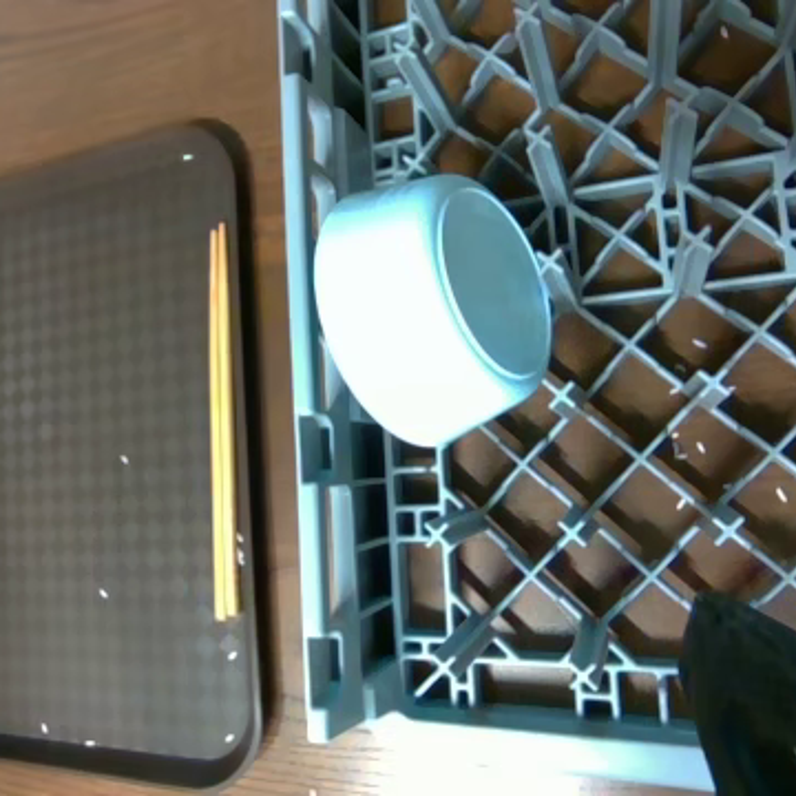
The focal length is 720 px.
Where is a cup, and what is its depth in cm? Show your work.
Position in the image: (436, 310)
Edges: (369, 191), (494, 416)
Size in the image = sqrt((494 - 369)^2 + (416 - 191)^2) = 257 px
Real size ≈ 10.0 cm
Distance = focal length * real size / size in the image = 720 * 10.0 / 257 = 28.0 cm
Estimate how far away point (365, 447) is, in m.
0.37
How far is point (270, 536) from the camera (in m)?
0.42
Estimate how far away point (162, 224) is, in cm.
47.2
